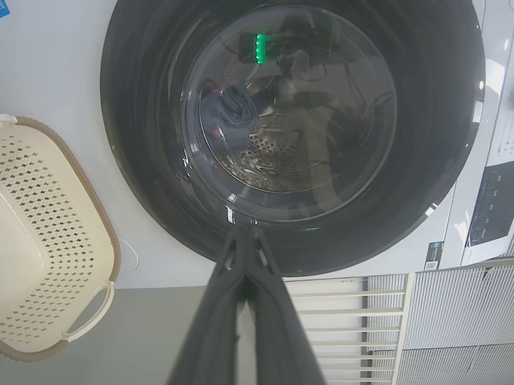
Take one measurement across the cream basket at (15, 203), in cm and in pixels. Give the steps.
True size: about 29.4 cm
Endpoints: (15, 116), (15, 359)
Size in pixels = 359 - 116 = 243 px
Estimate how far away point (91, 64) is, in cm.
34.5
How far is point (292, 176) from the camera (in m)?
0.42
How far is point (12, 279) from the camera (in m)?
0.41
